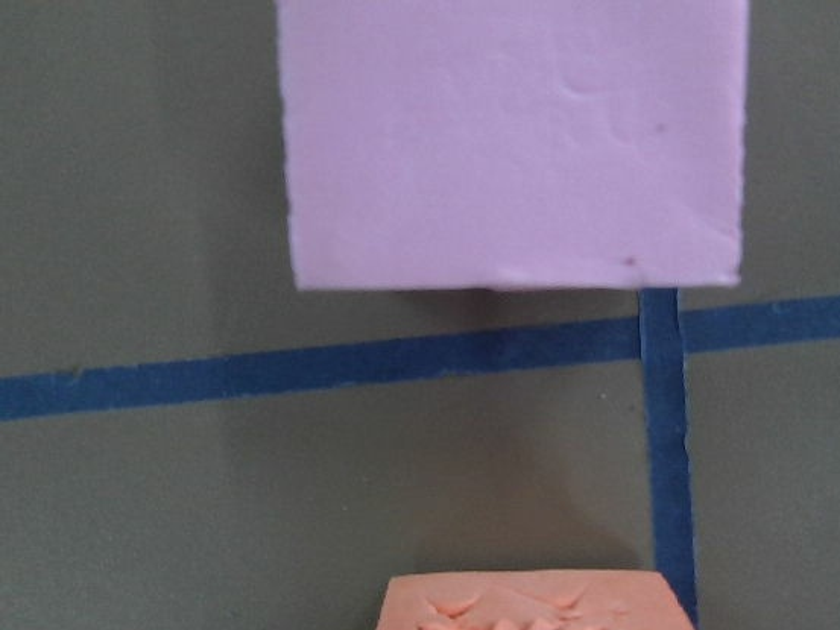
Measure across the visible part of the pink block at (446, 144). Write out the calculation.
Physical span ≈ 6.2 cm
Endpoints: (286, 144), (743, 144)
Span in the image = 743 - 286 = 457 px
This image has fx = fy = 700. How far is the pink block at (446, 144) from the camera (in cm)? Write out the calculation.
Distance = focal length · physical span / span in the image = 700 · 6.2 / 457 = 9.5 cm
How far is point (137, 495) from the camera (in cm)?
16.3
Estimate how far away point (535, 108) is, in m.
0.094
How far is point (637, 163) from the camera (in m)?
0.096
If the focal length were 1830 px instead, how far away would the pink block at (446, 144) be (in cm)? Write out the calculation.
Distance = focal length · physical span / span in the image = 1830 · 6.2 / 457 = 24.8 cm
